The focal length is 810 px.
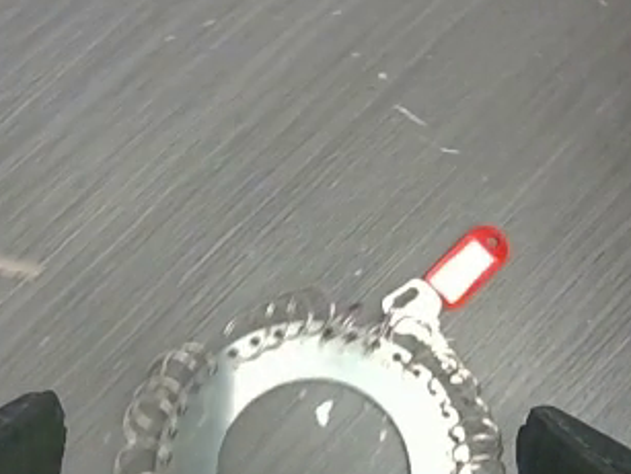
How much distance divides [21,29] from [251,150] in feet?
0.435

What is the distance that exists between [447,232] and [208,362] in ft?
0.421

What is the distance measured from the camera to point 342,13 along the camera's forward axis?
0.424m

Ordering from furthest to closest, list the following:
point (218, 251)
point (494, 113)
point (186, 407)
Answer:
point (494, 113)
point (218, 251)
point (186, 407)

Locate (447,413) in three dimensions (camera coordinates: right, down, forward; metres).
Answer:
(0.060, 0.080, 0.361)

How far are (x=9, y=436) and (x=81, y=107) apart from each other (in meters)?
0.303

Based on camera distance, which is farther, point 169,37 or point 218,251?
point 169,37

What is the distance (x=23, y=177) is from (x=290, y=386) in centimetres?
16.2

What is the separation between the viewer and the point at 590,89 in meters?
0.417

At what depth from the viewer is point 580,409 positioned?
0.365m

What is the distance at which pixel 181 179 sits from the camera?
0.390 meters

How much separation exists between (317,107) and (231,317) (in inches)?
4.47

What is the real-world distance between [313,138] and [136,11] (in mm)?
112

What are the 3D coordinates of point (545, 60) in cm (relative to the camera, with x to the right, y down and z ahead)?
(11.7, -8.9, 42.1)

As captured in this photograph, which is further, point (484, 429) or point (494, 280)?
point (494, 280)

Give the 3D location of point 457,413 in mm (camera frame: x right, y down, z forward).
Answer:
(64, 81, 361)

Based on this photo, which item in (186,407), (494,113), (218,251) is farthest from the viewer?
(494,113)

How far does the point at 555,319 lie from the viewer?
37.8cm

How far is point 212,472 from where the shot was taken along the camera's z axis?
0.347 meters

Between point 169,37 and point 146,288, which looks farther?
point 169,37

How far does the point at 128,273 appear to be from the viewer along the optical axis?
1.227 feet

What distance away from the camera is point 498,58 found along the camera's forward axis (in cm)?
42.0

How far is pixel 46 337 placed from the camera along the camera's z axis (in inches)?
14.28
